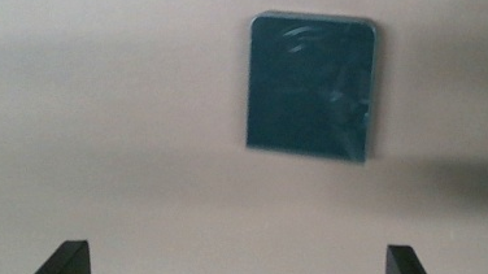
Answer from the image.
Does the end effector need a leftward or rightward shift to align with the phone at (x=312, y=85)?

Right

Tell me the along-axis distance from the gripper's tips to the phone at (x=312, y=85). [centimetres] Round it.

14 cm

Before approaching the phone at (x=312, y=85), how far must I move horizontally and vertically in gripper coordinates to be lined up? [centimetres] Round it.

Right 3 cm, up 4 cm

